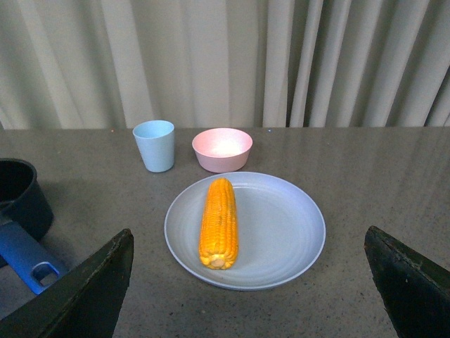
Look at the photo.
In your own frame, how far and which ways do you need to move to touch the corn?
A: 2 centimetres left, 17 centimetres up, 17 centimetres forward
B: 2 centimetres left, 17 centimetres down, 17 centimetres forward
B
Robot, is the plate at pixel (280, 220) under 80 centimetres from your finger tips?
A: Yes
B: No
A
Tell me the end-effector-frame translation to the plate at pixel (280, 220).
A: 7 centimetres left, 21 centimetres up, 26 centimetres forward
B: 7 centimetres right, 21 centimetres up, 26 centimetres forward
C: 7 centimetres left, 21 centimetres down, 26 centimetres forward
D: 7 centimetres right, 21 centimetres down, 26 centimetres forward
D
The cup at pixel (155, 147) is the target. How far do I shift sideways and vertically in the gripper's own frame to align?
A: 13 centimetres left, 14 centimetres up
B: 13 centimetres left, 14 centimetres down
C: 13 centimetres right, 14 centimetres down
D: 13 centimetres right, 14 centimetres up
B
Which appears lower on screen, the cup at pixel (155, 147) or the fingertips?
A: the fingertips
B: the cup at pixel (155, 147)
A
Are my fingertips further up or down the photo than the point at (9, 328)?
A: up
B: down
A
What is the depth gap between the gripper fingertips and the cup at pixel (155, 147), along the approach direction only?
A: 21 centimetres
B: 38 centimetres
B
